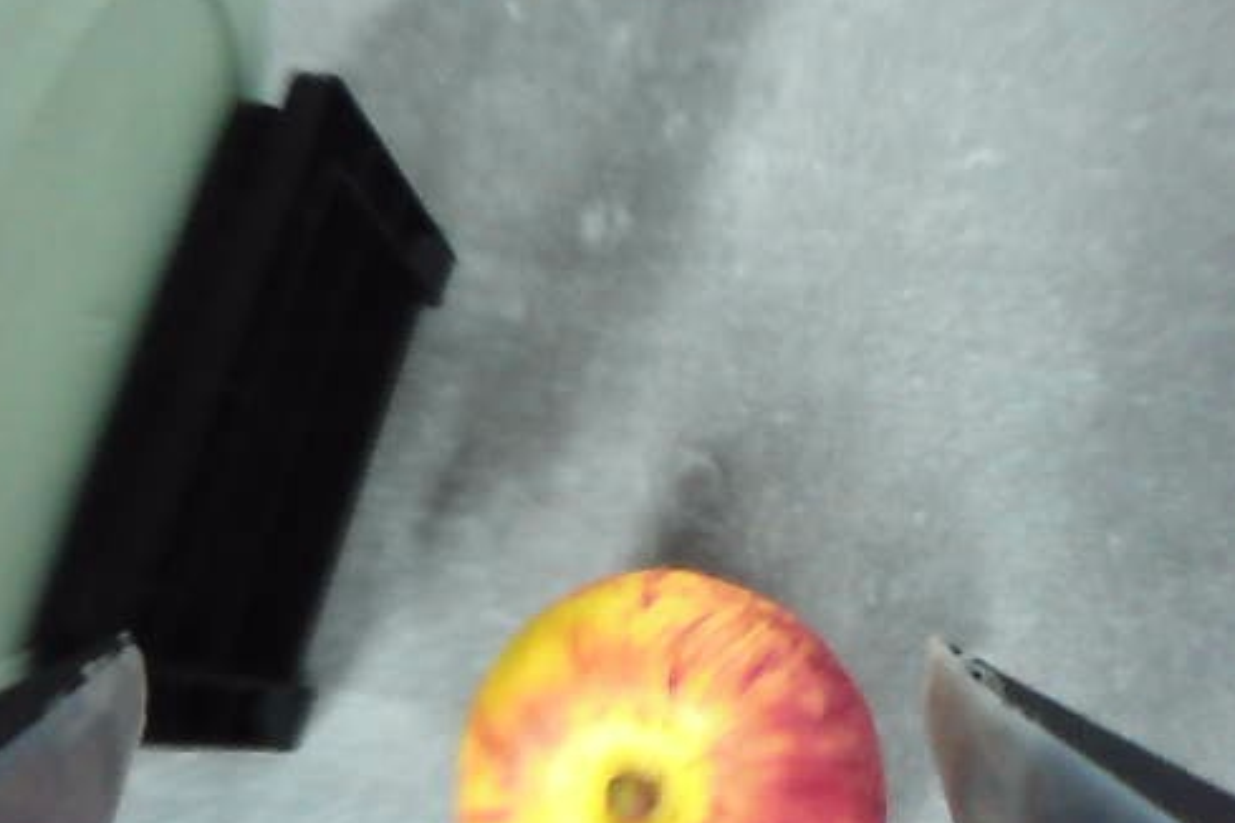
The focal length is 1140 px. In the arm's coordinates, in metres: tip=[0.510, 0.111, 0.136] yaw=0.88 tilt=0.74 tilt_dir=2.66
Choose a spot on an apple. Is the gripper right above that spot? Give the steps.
Apple: pixel (673, 806)
Where the gripper would land: (609, 714)
Error right in the image ≈ 0.009 m
Error up in the image ≈ -0.013 m
Image right, in the arm's axes = (cos(yaw), sin(yaw)) = (cos(0.88), sin(0.88)) = (0.637, 0.771)
Image up, in the arm's axes = (-sin(yaw), cos(yaw)) = (-0.771, 0.637)
Move = error right × image right + error up × image up = 0.009 × (0.637, 0.771) + (-0.013) × (-0.771, 0.637) = (0.016, -0.001) m
New position = tip + move = (0.510, 0.111) + (0.016, -0.001) = (0.526, 0.110) m
Length of the move = √(0.016² + (-0.001)²) = 0.016 m
Lined up (within 0.02 m)? 0.016 < 0.02, so yes
